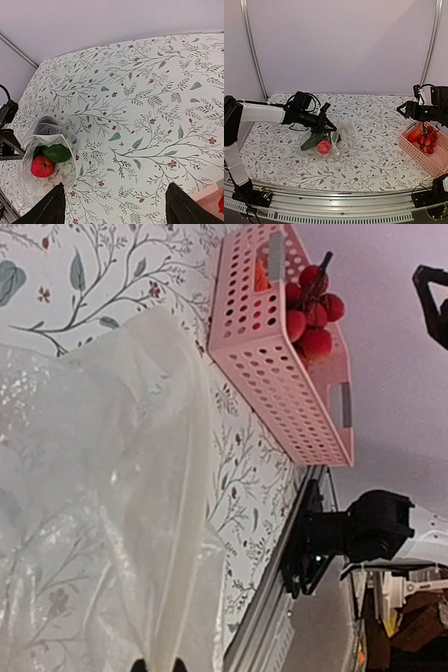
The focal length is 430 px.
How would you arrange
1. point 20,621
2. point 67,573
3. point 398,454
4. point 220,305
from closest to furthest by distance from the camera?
point 20,621 → point 67,573 → point 220,305 → point 398,454

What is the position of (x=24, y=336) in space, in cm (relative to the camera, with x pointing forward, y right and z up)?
(21.1, -10.8, 6.2)

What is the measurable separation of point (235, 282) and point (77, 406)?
0.844ft

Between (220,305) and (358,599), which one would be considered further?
(358,599)

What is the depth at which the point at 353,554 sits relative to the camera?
1.740ft

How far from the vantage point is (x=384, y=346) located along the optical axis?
64.6 centimetres

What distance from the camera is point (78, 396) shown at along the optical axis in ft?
0.794

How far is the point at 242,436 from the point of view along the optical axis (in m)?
0.452

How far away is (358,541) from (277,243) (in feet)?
1.199

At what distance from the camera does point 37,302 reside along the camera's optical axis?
22.1 cm

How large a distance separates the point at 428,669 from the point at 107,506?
4278 millimetres

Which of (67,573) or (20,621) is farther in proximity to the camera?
(67,573)

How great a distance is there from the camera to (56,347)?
23.3 cm

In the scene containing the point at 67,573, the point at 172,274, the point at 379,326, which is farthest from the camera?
the point at 379,326

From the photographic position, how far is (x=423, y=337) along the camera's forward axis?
615 millimetres

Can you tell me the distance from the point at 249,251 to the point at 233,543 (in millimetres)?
311

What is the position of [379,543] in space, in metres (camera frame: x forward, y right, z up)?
(0.508, 0.198, -0.117)

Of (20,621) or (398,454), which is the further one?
(398,454)

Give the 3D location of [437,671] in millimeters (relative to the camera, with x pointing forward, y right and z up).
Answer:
(3305, 2061, -2018)

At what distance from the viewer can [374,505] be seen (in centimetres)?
53.2

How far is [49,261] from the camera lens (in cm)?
23.2

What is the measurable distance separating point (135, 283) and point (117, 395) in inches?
4.02

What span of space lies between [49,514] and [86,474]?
36mm
